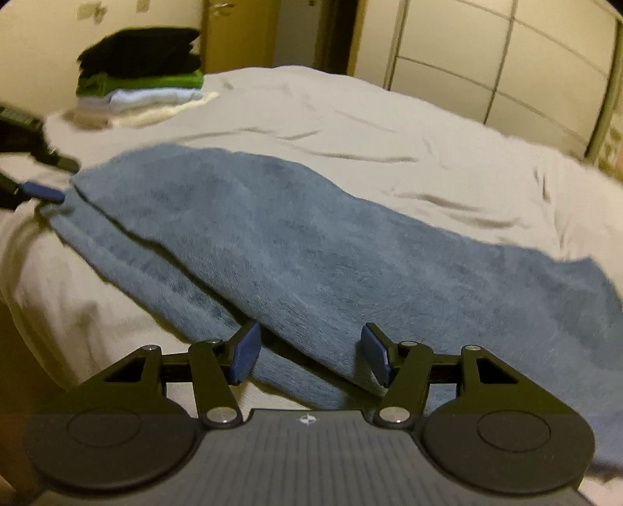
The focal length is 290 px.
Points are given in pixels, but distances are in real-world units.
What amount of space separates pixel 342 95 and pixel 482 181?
18.25 inches

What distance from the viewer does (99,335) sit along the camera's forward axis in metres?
0.148

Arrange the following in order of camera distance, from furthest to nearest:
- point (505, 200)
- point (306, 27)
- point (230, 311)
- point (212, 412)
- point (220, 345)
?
point (306, 27), point (505, 200), point (230, 311), point (220, 345), point (212, 412)

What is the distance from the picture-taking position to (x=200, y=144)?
15.20 inches

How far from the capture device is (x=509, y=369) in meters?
0.069

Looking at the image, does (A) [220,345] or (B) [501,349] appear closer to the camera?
(A) [220,345]

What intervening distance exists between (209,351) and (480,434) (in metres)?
0.083

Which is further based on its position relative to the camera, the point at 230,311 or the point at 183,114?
the point at 183,114

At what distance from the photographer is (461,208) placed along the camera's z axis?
37.7 cm

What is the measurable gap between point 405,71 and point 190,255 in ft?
7.566

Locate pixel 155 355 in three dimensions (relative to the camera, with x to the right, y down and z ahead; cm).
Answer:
(-5.1, 3.0, 8.1)

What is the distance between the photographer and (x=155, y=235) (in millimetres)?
184

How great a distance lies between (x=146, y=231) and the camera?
0.187 meters

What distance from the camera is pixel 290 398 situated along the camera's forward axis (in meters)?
0.135

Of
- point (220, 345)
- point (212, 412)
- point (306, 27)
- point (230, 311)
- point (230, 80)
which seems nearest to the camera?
point (212, 412)

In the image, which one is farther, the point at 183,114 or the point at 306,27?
the point at 306,27

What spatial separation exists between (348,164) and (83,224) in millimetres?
354

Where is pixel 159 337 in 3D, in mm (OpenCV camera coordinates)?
(-87, 42, 145)

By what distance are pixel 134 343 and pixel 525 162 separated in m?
0.975

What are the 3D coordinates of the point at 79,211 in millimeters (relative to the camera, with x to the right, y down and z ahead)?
(-238, -54, 223)

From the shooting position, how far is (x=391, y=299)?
0.577ft

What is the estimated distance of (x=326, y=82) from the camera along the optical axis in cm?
82.1

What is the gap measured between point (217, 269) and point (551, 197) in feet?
2.264
